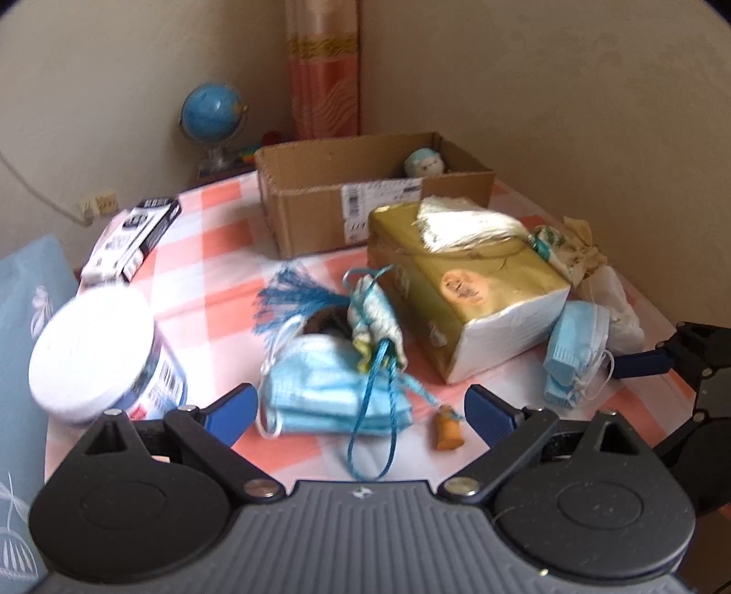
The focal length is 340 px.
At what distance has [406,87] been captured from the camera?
0.594 meters

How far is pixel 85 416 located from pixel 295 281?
19.7 centimetres

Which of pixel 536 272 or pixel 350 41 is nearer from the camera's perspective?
pixel 536 272

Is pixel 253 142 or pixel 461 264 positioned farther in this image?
pixel 253 142

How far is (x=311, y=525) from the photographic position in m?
0.050

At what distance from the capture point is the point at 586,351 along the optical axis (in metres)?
0.191

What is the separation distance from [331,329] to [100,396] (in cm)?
15.3

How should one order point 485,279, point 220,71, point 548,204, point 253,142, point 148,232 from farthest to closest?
1. point 253,142
2. point 220,71
3. point 548,204
4. point 148,232
5. point 485,279

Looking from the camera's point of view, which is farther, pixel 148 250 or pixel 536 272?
pixel 148 250

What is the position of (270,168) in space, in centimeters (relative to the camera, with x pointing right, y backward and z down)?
(-10.6, -36.0, -16.0)

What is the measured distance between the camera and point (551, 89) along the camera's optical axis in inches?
12.17

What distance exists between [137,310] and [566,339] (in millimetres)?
271

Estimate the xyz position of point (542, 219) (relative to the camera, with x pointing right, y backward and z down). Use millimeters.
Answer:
(225, -370, -109)

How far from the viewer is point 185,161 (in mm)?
1035

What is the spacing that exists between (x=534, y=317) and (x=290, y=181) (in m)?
0.306

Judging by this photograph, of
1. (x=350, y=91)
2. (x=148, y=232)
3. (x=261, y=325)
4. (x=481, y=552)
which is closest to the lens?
(x=481, y=552)

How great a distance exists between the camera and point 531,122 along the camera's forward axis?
363 millimetres

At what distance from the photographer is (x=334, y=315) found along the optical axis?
23.7 cm

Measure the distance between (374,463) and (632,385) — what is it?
21.0 centimetres

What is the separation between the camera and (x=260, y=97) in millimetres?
1001

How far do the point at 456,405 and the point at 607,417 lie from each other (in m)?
0.129

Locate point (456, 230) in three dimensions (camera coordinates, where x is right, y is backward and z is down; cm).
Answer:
(6.5, -22.3, -5.3)

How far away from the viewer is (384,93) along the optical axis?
0.678 m
